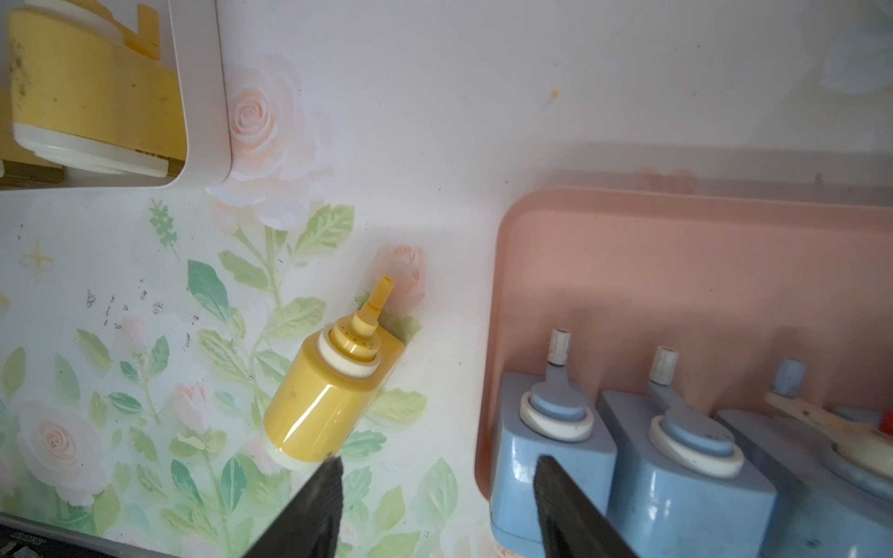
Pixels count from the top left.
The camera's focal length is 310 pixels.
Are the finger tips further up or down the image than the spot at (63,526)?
up
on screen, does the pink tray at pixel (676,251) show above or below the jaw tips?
above
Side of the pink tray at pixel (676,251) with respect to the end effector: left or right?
right
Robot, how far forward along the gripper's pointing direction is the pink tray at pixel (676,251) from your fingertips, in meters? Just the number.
0.120
